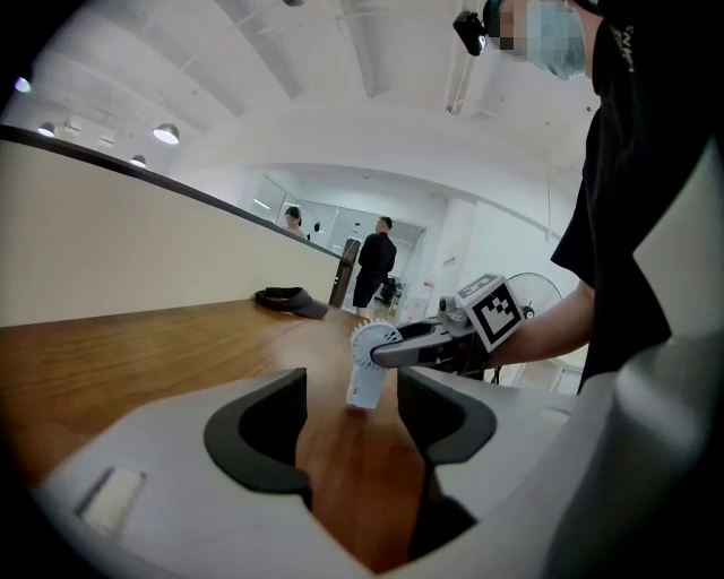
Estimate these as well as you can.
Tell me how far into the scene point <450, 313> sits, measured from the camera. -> 20.6 cm
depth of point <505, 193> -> 148.5 cm
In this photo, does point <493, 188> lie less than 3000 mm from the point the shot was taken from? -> yes
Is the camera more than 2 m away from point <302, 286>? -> no
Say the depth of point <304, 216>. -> 416.4 cm
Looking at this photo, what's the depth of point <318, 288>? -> 109.9 cm
